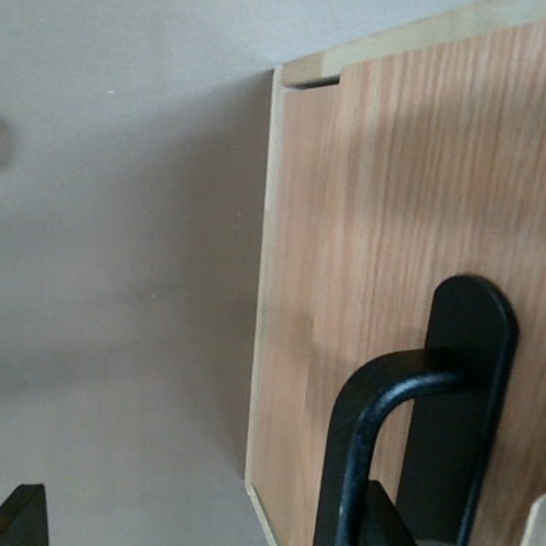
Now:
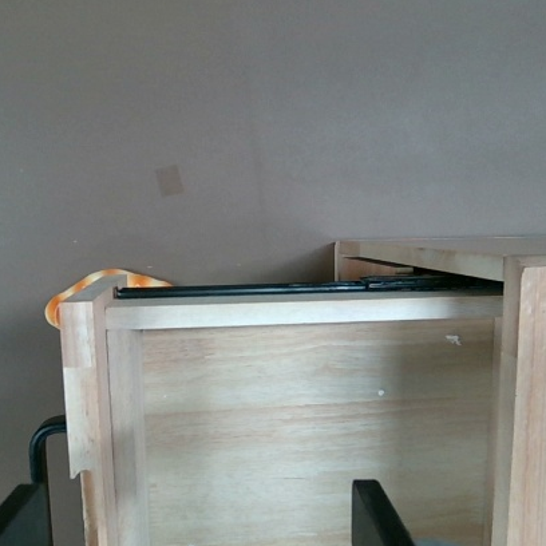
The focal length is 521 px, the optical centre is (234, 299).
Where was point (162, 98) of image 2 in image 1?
out of view
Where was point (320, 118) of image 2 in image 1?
out of view
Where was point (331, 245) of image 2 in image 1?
[267, 75]
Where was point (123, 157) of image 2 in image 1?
out of view
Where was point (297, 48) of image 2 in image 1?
out of view
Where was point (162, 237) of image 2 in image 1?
out of view
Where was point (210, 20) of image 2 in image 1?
out of view
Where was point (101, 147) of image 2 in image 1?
out of view
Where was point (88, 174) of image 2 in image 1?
out of view
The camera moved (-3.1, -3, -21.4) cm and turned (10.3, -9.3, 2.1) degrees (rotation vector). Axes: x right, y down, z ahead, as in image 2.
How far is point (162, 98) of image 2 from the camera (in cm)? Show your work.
In image 1: out of view, so can't triangulate
Estimated depth ≈ 54.0 cm
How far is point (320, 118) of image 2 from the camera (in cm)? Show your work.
In image 1: out of view, so can't triangulate
Estimated depth ≈ 55.9 cm
